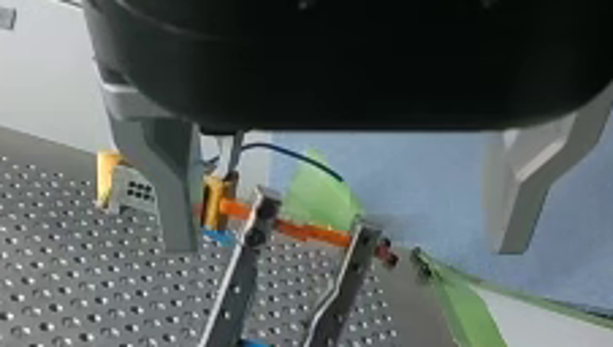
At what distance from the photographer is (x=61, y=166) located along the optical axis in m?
0.603

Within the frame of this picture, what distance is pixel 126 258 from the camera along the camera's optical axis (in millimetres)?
501

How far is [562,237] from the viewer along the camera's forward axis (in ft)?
2.646

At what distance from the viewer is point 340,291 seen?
188 mm

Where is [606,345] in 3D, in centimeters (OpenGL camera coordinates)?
(23.4, -13.5, -64.9)

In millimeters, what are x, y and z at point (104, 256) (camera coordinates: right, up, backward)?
(-122, -50, -495)

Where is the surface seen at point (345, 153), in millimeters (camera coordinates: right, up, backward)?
(42, 22, -873)

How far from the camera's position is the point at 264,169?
0.807 metres

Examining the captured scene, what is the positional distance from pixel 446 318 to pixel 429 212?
229mm

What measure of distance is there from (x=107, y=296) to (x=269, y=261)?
14.5cm

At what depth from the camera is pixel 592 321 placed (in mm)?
695

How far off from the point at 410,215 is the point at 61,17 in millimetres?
556

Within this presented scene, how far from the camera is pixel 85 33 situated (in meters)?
1.073

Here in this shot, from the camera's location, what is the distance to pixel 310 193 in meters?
0.738

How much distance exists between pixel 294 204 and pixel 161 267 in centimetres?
22.7

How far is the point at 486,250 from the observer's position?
76.1cm
